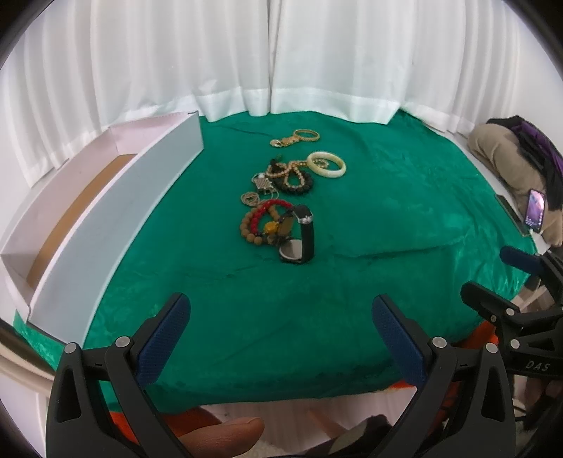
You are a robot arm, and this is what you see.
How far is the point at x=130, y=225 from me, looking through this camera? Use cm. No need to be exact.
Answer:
27 cm
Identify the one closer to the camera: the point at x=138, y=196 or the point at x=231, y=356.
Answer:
the point at x=231, y=356
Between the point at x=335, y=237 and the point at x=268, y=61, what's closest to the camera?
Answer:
the point at x=335, y=237
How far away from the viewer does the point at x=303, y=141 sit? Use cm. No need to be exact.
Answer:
47 cm
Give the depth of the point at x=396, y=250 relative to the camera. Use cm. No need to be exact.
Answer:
27 cm
